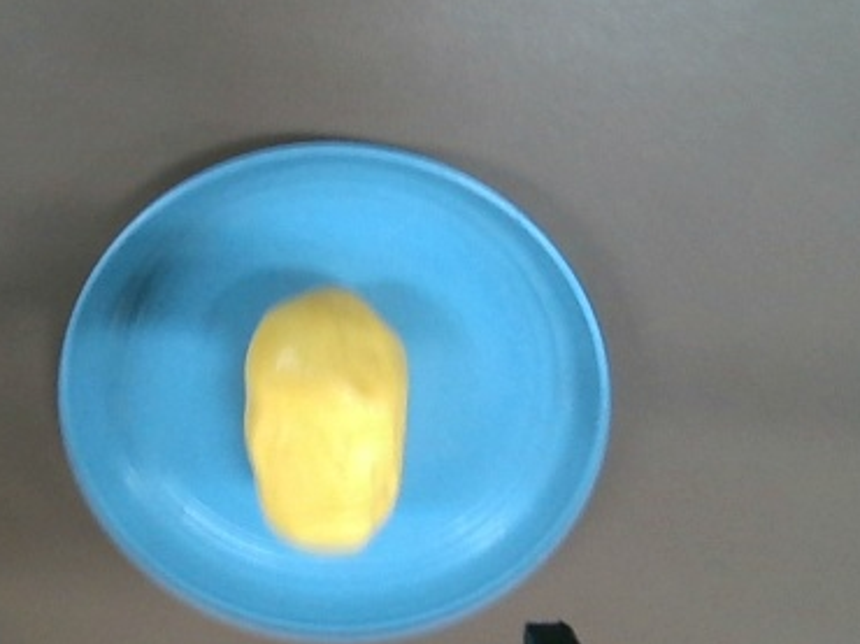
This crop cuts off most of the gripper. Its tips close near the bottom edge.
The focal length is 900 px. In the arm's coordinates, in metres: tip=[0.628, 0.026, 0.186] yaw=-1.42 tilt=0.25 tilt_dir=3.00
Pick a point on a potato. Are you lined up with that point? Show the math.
Potato: at (328, 414)
Spot straight below the gripper: (309, 359)
Error right in the picture ≈ 0.006 m
Error up in the picture ≈ -0.017 m
Picture right, in the arm's axes = (cos(yaw), sin(yaw)) = (cos(-1.42), sin(-1.42)) = (0.150, -0.989)
Picture up, in the arm's axes = (-sin(yaw), cos(yaw)) = (0.989, 0.150)
Move = error right * picture right + error up * picture up = 0.006 * (0.150, -0.989) + (-0.017) * (0.989, 0.150) = (-0.016, -0.008) m
Target = tip + move = (0.628, 0.026) + (-0.016, -0.008) = (0.612, 0.018) m
Distance to move = sqrt((-0.016)^2 + (-0.008)^2) = 0.018 m
Lined up (within 0.02 m)? 0.018 < 0.02, so yes
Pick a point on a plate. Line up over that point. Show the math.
Plate: at (498, 382)
Spot straight below the gripper: (309, 359)
Error right in the picture ≈ 0.066 m
Error up in the picture ≈ -0.025 m
Picture right, in the arm's axes = (cos(yaw), sin(yaw)) = (cos(-1.42), sin(-1.42)) = (0.150, -0.989)
Picture up, in the arm's axes = (-sin(yaw), cos(yaw)) = (0.989, 0.150)
Move = error right * picture right + error up * picture up = 0.066 * (0.150, -0.989) + (-0.025) * (0.989, 0.150) = (-0.015, -0.069) m
Target = tip + move = (0.628, 0.026) + (-0.015, -0.069) = (0.613, -0.043) m
Distance to move = sqrt((-0.015)^2 + (-0.069)^2) = 0.071 m
Already lined up (within 0.02 m)? 0.071 >= 0.02, so no
